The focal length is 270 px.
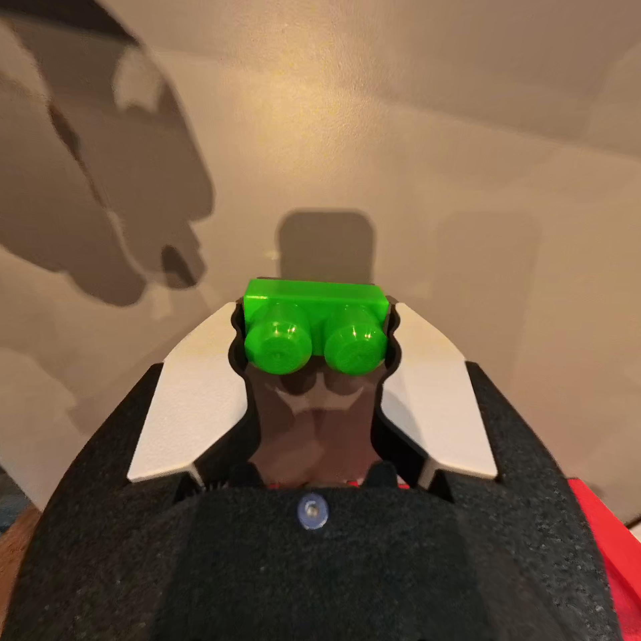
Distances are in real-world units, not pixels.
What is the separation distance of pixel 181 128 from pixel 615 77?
17.8 cm

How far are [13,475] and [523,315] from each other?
0.377 meters

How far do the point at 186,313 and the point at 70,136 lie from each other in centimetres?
8.8

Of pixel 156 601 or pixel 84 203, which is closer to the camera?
pixel 156 601

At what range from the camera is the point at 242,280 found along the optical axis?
0.142 metres

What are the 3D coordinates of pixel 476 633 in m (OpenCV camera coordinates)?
(0.022, 0.044, 0.037)

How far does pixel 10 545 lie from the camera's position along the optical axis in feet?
1.996

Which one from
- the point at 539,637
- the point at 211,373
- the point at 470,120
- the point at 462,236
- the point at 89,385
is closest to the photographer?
the point at 539,637

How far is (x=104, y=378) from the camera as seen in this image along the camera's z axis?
0.168 m

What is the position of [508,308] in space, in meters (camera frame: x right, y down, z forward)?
(0.107, -0.007, 0.154)

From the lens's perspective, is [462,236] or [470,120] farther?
[462,236]

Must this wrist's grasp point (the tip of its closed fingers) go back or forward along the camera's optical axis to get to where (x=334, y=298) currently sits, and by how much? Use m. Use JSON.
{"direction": "back", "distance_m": 0.027}

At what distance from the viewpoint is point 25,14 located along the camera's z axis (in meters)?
0.096

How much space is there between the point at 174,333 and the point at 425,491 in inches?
5.75

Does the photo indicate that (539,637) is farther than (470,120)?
No

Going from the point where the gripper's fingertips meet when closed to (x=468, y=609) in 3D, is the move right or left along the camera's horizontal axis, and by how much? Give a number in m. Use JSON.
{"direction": "right", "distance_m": 0.024}

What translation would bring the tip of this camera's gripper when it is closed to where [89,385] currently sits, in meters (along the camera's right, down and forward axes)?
(-0.144, 0.050, 0.026)

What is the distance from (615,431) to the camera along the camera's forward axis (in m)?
0.201

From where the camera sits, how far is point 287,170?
12.0 centimetres

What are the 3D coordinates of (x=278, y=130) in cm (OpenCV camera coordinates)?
(-1.8, -8.0, 11.3)

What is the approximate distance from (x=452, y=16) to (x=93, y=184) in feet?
0.526

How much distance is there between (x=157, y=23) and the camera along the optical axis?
9.8 cm

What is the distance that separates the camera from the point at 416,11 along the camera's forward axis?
9.8 cm

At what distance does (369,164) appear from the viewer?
0.393 ft

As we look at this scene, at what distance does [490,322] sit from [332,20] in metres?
0.158

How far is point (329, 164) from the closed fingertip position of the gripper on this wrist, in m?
0.066

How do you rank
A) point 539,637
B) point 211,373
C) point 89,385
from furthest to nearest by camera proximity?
point 89,385, point 211,373, point 539,637
